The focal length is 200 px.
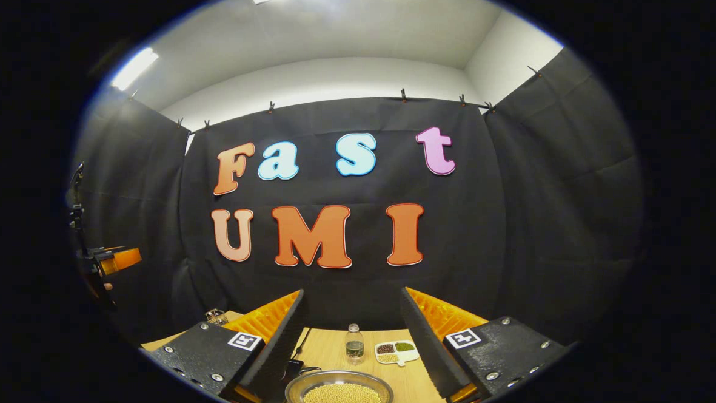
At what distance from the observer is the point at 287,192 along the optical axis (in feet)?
2.746

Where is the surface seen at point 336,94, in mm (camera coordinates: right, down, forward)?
(-139, -829, 1139)

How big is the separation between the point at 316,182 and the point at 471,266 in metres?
0.855

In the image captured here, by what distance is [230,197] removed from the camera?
832 mm

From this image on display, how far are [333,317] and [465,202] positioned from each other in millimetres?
866

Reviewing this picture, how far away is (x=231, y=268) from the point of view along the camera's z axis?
0.789m

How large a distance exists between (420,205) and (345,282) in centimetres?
50.4

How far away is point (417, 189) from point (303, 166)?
52.8 centimetres

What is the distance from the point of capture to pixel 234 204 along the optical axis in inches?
32.50

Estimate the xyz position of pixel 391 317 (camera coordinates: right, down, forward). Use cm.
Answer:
(16.2, 60.2, 73.8)

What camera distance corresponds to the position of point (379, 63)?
1.176 metres

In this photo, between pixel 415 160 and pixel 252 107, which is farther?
pixel 252 107

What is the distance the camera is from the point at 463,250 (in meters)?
0.776

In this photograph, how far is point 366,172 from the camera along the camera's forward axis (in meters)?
0.851

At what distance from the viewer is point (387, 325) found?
72.9 cm

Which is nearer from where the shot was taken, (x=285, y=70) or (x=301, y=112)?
(x=301, y=112)

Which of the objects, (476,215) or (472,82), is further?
(472,82)

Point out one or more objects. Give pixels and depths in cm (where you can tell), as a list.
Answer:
- pot (339, 398)
- small bottle (354, 345): 43.5 cm
- wooden table (414, 381)
